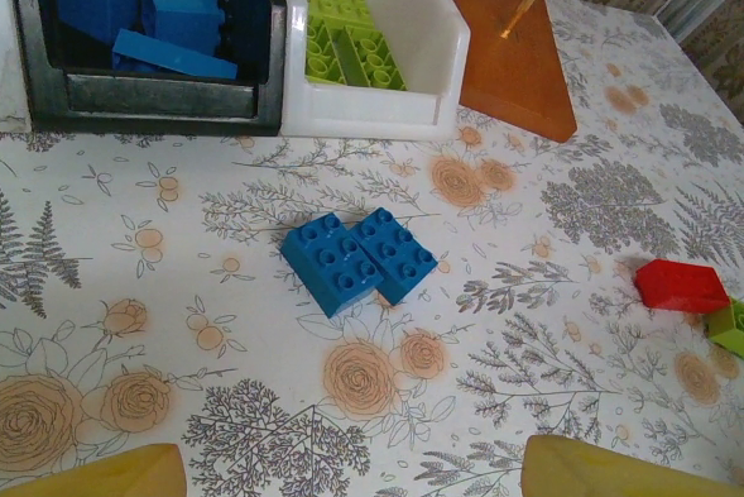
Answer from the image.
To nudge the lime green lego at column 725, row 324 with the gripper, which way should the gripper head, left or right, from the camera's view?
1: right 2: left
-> 1
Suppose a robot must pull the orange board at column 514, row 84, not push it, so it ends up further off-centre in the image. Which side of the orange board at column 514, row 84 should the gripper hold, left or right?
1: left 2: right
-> 2
